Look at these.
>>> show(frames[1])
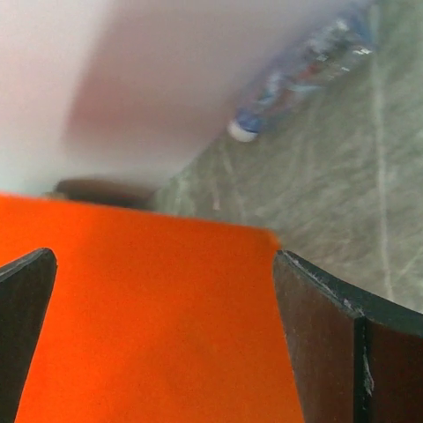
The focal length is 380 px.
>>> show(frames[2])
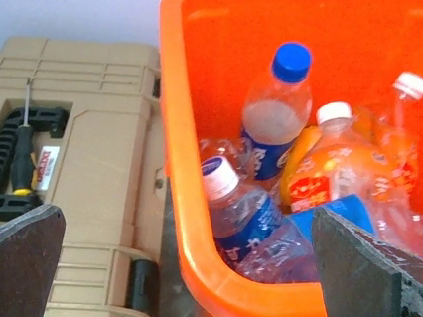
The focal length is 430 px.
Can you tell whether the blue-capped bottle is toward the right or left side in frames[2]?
right

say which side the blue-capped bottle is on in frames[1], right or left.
right

